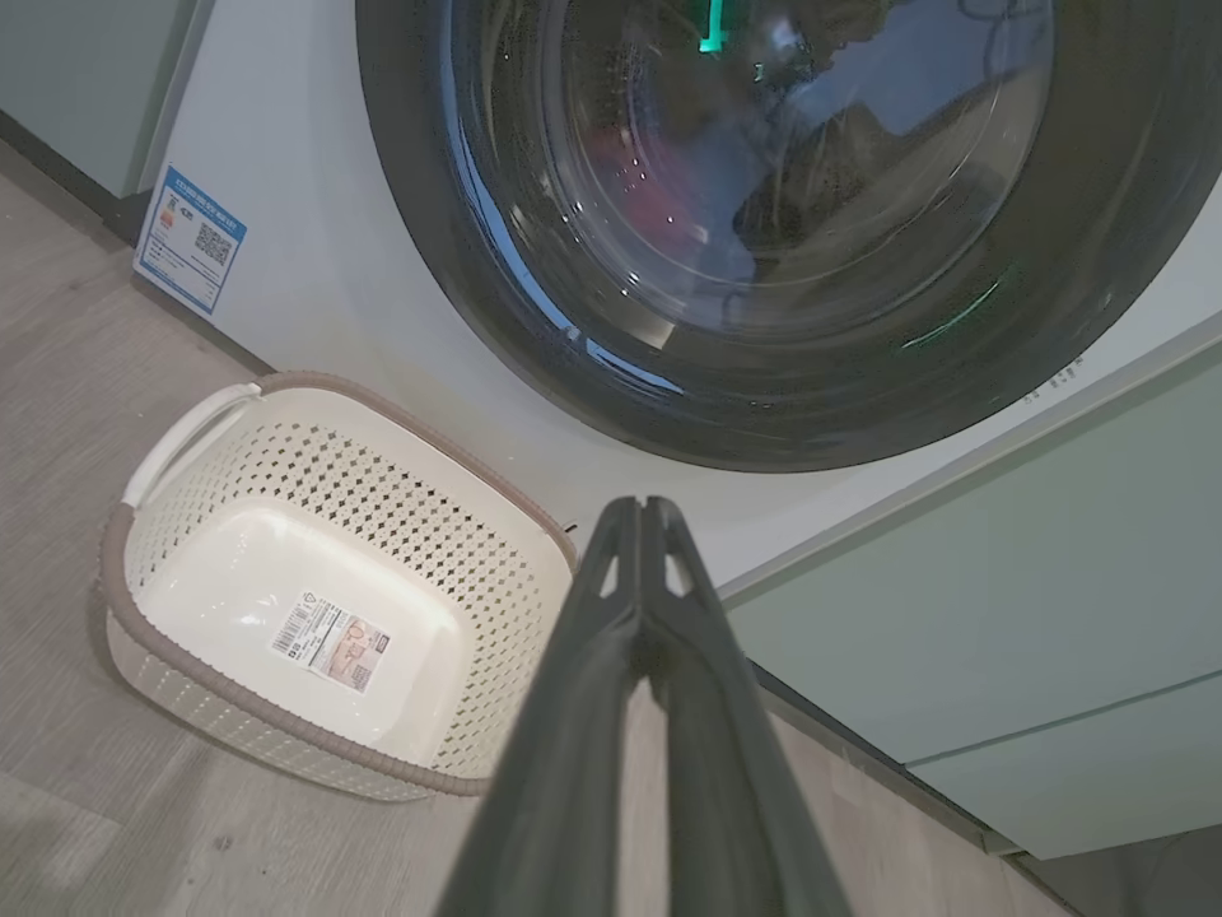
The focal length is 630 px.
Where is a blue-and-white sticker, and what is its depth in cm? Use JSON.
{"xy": [195, 233], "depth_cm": 50.2}
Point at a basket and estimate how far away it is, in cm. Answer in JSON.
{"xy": [336, 575], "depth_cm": 54.2}
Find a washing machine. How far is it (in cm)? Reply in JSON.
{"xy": [738, 250], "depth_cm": 45.2}
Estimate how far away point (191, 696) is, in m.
0.342
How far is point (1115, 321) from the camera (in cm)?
38.3
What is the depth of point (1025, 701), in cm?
72.5
